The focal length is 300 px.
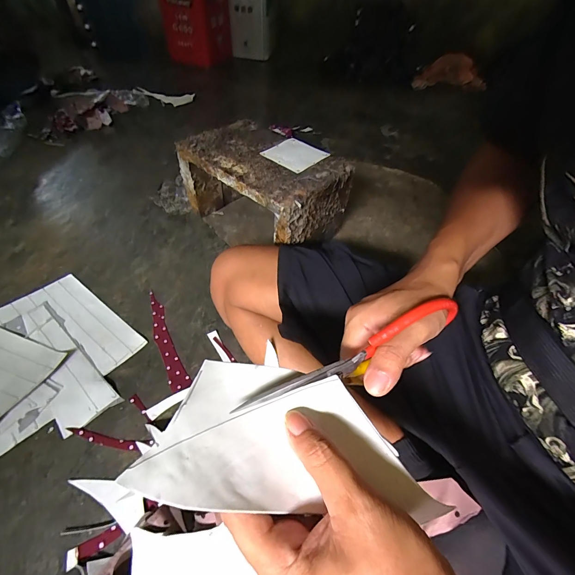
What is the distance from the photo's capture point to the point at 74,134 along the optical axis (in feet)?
3.208

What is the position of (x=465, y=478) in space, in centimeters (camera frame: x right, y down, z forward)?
(18.2, 19.6, 30.9)

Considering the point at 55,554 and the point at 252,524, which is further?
the point at 55,554

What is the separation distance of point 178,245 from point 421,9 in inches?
64.95

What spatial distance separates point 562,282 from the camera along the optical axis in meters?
0.253

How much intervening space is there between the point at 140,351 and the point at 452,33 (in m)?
1.948

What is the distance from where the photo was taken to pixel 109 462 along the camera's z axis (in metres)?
0.397

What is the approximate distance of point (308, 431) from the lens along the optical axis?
19.1cm

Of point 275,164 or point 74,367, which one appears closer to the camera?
point 74,367

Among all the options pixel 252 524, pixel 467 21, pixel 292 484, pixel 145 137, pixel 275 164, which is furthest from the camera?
pixel 467 21

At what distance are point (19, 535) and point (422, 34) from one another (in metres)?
2.084

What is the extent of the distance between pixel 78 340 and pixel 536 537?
24.62 inches

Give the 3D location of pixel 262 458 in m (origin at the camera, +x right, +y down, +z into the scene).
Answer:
(-0.016, 0.109, 0.192)

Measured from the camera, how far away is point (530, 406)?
0.837 ft

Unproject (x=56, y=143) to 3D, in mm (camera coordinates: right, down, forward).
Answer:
(-723, -451, 944)

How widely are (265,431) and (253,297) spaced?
233 mm

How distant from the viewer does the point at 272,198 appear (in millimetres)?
510

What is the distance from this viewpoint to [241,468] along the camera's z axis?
18.3cm

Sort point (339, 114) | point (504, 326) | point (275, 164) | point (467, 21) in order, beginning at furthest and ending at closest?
point (467, 21) > point (339, 114) > point (275, 164) > point (504, 326)

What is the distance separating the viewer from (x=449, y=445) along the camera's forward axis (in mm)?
323

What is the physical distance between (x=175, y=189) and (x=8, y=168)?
0.467 m

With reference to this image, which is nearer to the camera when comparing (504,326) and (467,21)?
(504,326)

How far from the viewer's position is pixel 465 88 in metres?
1.423
